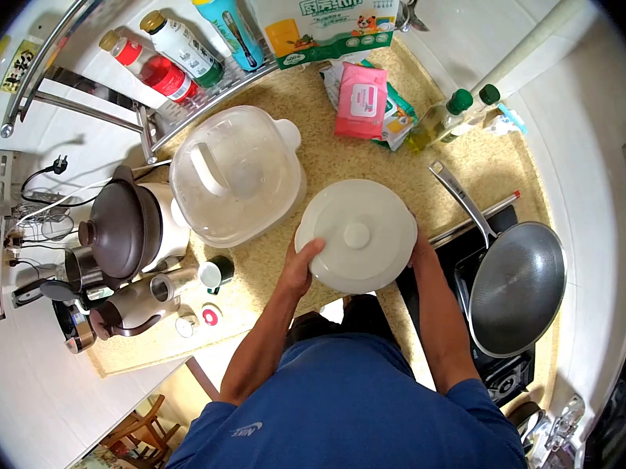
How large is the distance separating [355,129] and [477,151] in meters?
0.348

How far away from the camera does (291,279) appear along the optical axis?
0.422 meters

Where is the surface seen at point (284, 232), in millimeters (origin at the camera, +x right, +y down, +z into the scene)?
(-70, -4, 587)

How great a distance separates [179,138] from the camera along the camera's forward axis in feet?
1.844

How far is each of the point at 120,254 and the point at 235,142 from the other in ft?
1.140

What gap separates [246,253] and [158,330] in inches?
18.83

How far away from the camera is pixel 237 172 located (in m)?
0.435

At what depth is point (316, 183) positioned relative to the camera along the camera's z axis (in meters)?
0.570

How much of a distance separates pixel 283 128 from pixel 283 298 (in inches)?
12.31

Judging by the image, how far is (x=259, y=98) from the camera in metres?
0.574

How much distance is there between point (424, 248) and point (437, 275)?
0.061m

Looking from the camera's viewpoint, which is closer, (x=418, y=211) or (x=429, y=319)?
(x=429, y=319)

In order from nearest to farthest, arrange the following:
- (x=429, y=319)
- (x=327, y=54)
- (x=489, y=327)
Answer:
(x=327, y=54) → (x=429, y=319) → (x=489, y=327)

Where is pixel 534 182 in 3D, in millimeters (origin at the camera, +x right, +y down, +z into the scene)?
(650, -160, 470)

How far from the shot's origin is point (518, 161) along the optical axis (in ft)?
1.638

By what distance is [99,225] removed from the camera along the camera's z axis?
37.1 cm

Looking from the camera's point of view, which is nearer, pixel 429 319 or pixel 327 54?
pixel 327 54

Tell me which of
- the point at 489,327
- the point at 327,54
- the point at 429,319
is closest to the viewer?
the point at 327,54

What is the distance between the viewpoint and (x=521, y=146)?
0.466 m

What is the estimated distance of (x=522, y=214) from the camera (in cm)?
49.4

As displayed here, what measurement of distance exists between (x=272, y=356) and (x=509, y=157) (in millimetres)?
790

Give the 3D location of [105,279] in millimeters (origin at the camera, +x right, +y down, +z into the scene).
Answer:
(-548, 114, 455)
